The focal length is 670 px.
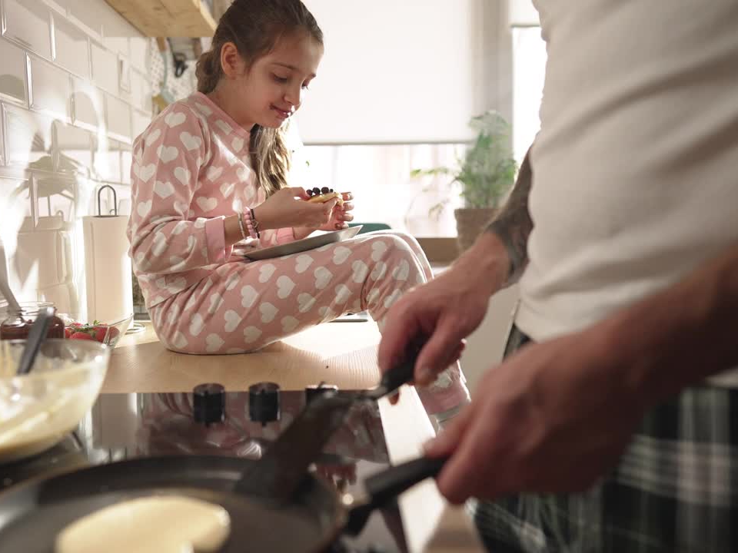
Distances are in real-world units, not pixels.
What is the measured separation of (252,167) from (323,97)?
55.0 inches

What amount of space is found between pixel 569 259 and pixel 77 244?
112cm

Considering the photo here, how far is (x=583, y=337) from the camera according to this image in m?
0.37

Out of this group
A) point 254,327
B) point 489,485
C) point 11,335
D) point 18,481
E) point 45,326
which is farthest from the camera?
point 254,327

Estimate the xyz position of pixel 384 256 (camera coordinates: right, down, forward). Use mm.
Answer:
(29, -37, 1257)

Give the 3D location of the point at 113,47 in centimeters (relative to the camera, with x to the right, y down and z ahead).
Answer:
(-62, -56, 159)

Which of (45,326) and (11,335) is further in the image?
(11,335)

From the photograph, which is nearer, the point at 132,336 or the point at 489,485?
the point at 489,485

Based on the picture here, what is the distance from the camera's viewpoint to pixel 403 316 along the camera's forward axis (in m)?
0.65

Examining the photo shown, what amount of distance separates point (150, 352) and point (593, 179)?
96 centimetres

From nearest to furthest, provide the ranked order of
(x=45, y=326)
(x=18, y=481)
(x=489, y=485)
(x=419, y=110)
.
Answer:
(x=489, y=485) → (x=18, y=481) → (x=45, y=326) → (x=419, y=110)

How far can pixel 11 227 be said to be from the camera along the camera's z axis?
1.06m

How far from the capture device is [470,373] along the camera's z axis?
2.59m

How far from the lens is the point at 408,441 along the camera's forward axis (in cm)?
58

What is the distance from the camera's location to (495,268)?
0.70m

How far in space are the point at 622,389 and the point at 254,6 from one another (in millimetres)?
1379

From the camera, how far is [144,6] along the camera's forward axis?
5.27 ft

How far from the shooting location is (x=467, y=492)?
1.30ft

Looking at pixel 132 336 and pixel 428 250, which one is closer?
pixel 132 336

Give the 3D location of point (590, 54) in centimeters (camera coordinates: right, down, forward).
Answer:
(18, -18, 55)

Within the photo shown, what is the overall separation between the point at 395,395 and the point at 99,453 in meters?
0.29

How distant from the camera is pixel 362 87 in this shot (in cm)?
286

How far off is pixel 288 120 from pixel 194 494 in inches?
57.3
